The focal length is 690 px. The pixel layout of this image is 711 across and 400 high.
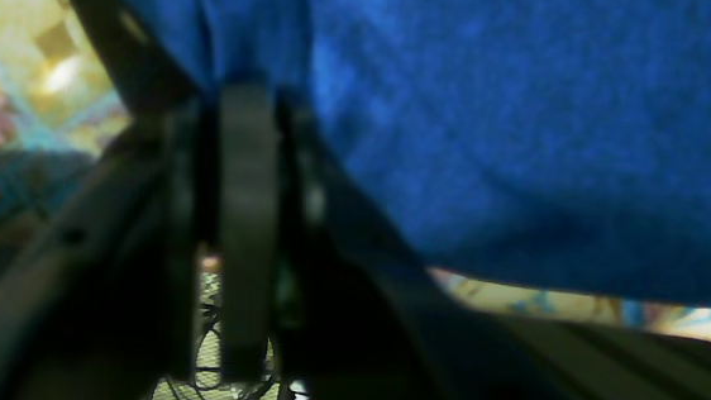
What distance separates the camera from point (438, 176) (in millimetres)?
150

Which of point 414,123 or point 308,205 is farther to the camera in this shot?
point 414,123

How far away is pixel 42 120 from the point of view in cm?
13.9

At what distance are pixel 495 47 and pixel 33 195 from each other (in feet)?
0.34

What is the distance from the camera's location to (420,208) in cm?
14.8

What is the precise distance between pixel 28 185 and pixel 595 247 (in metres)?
0.13

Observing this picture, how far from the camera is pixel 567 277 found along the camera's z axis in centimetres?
16.8

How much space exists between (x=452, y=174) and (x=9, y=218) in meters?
0.10

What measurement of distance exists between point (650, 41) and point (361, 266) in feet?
0.38

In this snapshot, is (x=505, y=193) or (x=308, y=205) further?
(x=505, y=193)

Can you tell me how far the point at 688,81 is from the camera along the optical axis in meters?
0.17

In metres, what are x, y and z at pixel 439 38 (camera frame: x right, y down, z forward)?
(0.016, -0.033, 0.145)

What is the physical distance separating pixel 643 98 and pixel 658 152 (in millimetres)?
13

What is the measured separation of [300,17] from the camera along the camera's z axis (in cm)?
13.3

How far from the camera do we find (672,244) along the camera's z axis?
0.566 ft

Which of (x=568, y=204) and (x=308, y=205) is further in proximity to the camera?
(x=568, y=204)

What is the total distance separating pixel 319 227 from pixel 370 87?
2.26 inches

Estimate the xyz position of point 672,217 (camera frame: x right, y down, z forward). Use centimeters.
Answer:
(7.1, 0.4, 17.2)

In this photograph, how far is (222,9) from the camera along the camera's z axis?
12.3 centimetres

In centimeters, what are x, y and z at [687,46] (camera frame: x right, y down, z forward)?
(7.4, -3.5, 16.9)

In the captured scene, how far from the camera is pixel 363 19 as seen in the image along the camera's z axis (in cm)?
13.9
